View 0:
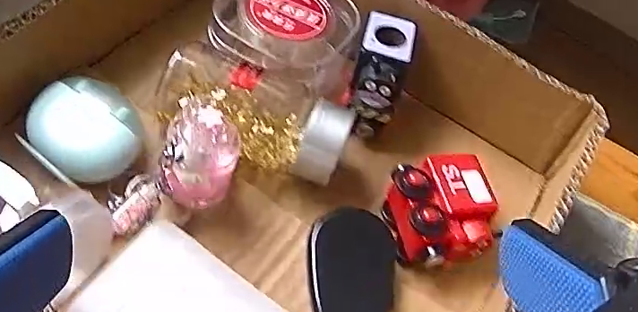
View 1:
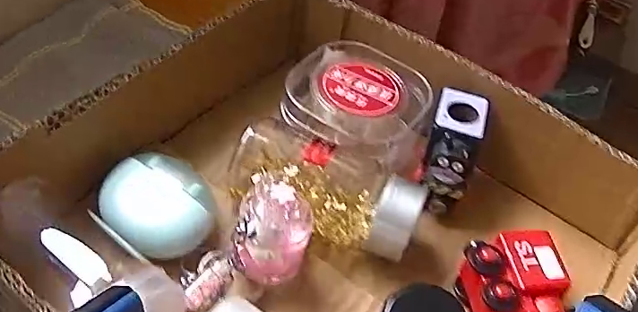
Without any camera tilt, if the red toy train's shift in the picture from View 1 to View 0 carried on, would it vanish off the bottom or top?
Top.

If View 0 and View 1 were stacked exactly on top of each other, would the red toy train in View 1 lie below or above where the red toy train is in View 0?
Below.

